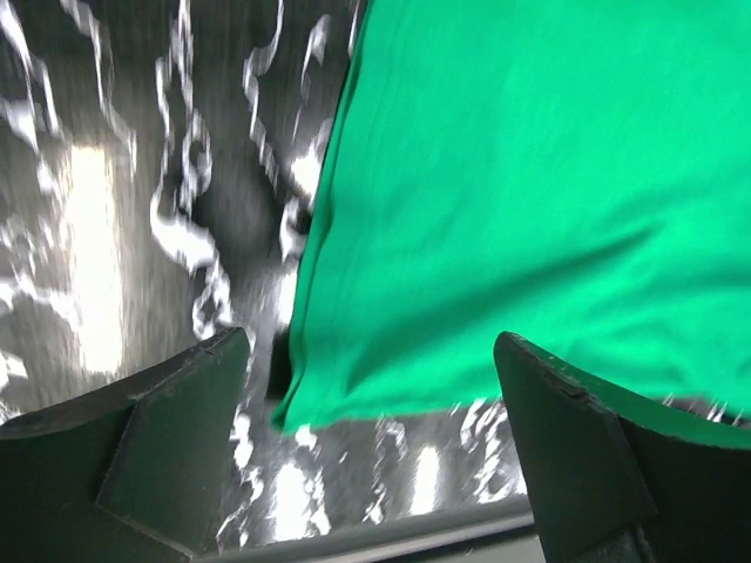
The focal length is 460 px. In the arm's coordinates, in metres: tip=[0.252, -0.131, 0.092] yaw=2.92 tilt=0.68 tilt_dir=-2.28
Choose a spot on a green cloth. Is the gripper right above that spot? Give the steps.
Green cloth: at (535, 176)
Going straight down, the gripper lands at: (313, 281)
Gap right in the image ≈ 0.124 m
Gap up in the image ≈ 0.049 m
Image right, in the arm's axes = (cos(yaw), sin(yaw)) = (cos(2.92), sin(2.92)) = (-0.976, 0.220)
Image up, in the arm's axes = (-sin(yaw), cos(yaw)) = (-0.220, -0.976)
Move = gap right × image right + gap up × image up = 0.124 × (-0.976, 0.220) + 0.049 × (-0.220, -0.976) = (-0.132, -0.021) m
Goal = tip + move = (0.252, -0.131) + (-0.132, -0.021) = (0.120, -0.152) m
Distance to move = √((-0.132)² + (-0.021)²) = 0.134 m
Lined up (within 0.02 m)? 0.134 ≥ 0.02, so no
